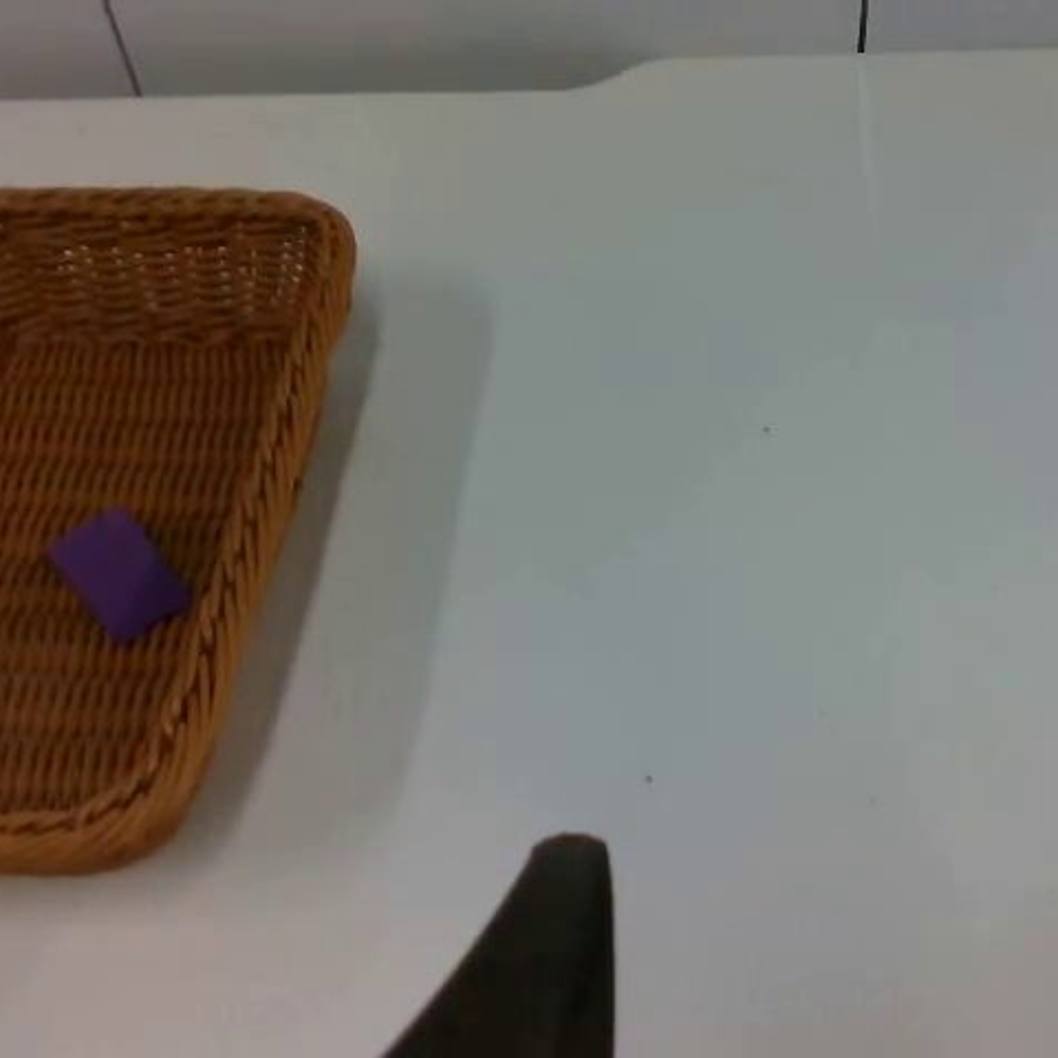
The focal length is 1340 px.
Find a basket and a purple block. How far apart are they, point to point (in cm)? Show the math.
Basket: at (155, 329), depth: about 58.4 cm
Purple block: at (111, 563), depth: about 47.1 cm
Offset in the image plane: about 10.5 cm
Depth offset = 58.4 - 47.1 = 11.3 cm
Total distance = sqrt(offset in the image plane^2 + depth offset^2) = sqrt(10.5^2 + 11.3^2) = 15.4 cm
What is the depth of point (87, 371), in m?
0.577
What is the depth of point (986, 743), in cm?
45.0
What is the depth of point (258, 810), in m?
0.444
